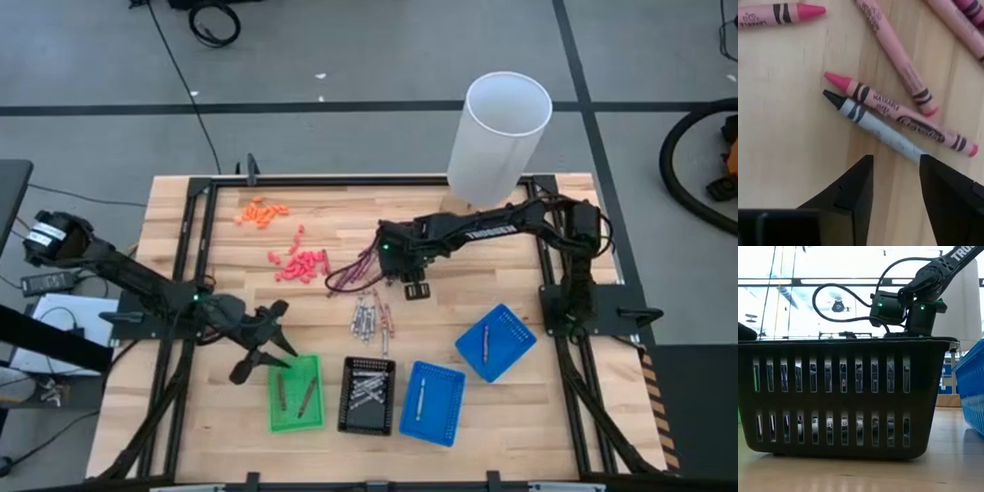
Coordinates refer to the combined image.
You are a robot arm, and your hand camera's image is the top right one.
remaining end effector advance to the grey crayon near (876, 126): 1 centimeter
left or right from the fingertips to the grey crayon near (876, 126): left
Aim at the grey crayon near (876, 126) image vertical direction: up
